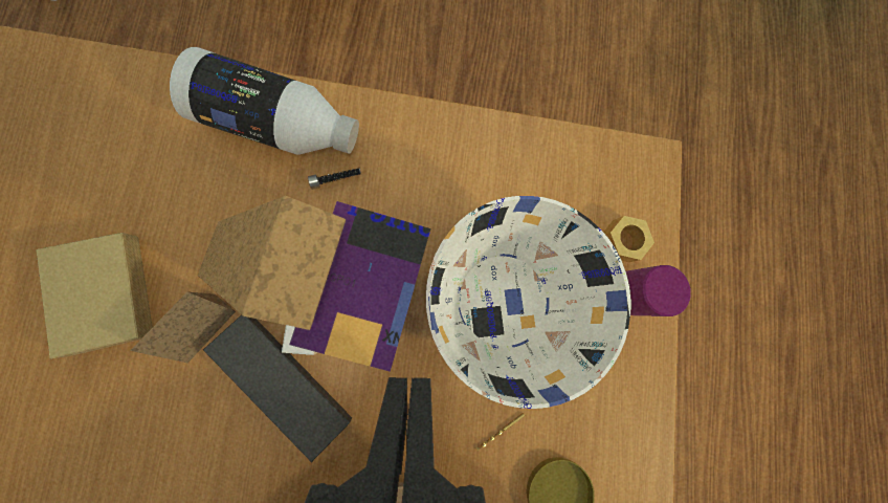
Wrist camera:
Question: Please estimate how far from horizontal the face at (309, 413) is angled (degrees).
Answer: 0

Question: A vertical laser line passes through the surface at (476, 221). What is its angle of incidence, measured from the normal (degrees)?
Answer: 74

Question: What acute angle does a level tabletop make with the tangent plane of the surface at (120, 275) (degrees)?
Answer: 0

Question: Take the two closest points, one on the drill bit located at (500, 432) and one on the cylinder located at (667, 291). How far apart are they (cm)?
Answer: 12.7

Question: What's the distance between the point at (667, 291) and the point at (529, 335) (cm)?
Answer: 12.0

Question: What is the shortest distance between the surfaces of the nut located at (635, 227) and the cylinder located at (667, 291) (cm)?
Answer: 1.1

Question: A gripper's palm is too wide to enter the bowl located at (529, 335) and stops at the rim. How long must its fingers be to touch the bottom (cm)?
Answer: 7.8

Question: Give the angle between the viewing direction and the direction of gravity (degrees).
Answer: 10

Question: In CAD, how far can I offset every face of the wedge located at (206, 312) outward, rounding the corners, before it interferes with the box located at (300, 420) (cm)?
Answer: 0.6

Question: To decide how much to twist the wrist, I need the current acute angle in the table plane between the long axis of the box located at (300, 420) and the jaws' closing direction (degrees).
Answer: 44

